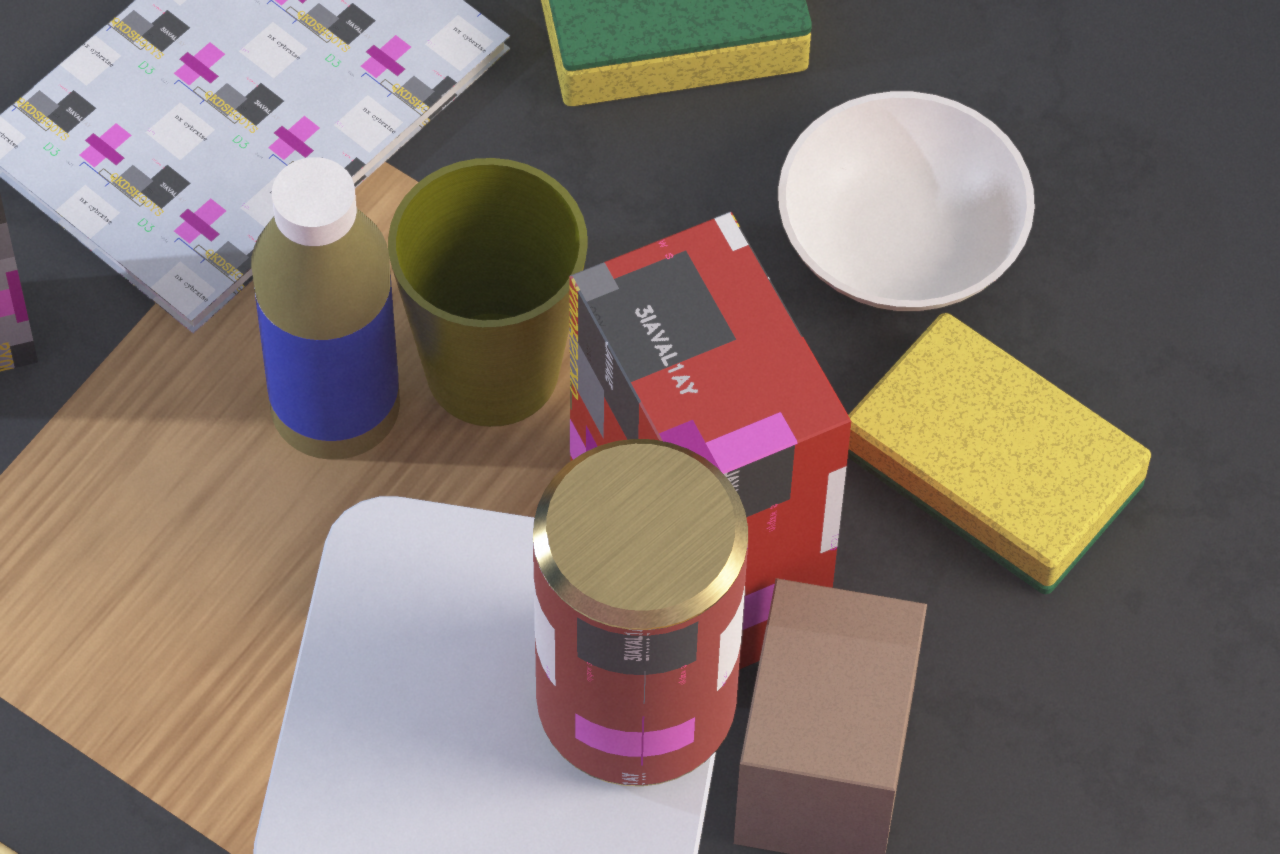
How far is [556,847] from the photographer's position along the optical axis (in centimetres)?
135.0

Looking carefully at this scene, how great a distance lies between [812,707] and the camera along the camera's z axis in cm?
149.5

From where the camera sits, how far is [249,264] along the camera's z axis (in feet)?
5.436

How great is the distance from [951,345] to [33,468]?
1.186 ft

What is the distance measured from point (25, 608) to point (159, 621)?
52 millimetres

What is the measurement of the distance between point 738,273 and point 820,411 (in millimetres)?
63

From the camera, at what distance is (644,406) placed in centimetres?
144.8

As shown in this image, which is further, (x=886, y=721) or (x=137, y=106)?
(x=137, y=106)

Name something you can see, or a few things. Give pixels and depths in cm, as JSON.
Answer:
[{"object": "can", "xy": [638, 610], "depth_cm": 125.6}, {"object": "sponge", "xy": [996, 453], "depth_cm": 160.1}]

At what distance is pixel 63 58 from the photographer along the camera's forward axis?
1.717 meters

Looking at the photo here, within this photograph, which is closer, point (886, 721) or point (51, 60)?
point (886, 721)

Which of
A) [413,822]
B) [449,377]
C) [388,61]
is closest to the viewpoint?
[413,822]

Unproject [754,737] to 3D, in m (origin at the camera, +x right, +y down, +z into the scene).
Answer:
(0.041, 0.111, 1.489)

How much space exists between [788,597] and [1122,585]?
0.514 ft

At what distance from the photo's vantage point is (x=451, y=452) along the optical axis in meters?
1.627

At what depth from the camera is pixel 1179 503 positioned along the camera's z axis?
162.0 cm

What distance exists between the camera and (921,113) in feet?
5.515

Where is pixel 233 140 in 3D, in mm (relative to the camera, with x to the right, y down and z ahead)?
(-165, -116, 1686)
